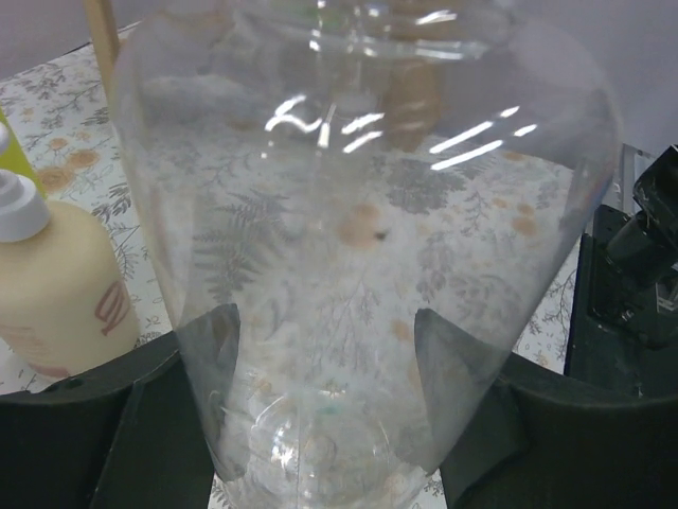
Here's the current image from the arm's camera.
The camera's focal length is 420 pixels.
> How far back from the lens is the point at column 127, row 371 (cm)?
8.3 cm
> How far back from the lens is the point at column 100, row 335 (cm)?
26.4 cm
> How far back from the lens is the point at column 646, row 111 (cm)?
61.3 cm
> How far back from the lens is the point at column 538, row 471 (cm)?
6.1 cm
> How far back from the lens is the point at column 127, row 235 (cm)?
38.5 cm
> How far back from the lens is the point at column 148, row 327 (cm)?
33.3 cm
